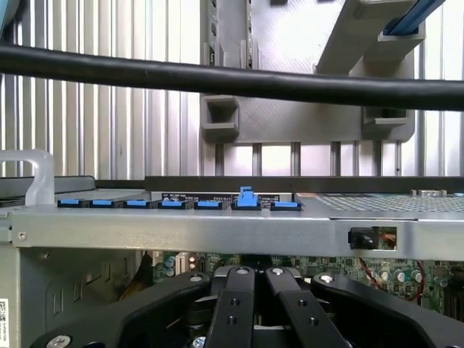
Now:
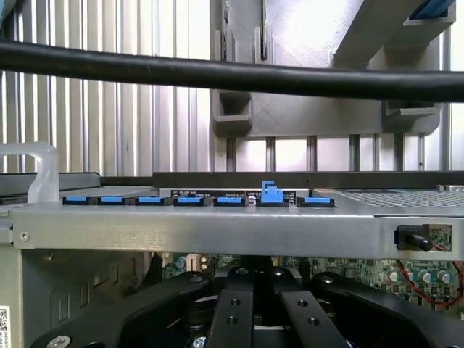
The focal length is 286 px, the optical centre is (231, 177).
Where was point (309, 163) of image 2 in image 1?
[294, 168]
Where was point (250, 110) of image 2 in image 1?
[237, 118]
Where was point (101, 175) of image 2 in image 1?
[96, 178]
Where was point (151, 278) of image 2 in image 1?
[141, 277]
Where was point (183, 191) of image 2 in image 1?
[173, 194]
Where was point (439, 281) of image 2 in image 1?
[413, 280]
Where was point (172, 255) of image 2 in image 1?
[162, 255]
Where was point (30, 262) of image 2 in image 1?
[27, 259]
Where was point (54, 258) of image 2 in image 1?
[49, 256]
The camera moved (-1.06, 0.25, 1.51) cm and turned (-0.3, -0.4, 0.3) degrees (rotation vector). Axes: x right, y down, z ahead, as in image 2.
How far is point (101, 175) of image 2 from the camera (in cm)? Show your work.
In image 1: (96, 178)
Lens distortion: small
With the camera's turn undone = (96, 178) rotated by (0.3, 0.4, -0.3) degrees = (98, 177)
Shift in x = 98 - 101 = -3 px, too small to triangulate
Depth by eye ~ 30.7 cm
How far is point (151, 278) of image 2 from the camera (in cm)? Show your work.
In image 1: (141, 277)
Lens distortion: small
With the camera's turn undone = (141, 277) rotated by (0.3, 0.4, -0.3) degrees = (144, 276)
Shift in x = 144 - 151 = -7 px, too small to triangulate
Depth by eye ~ 21.6 cm
